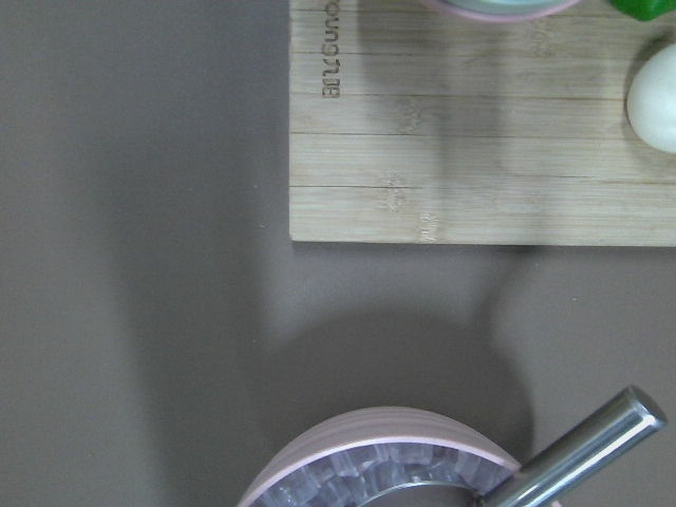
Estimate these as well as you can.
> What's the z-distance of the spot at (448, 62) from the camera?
About 27.9 centimeters.
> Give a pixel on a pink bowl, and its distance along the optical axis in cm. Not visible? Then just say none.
(380, 461), 25.4 centimeters
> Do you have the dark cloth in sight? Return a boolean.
false
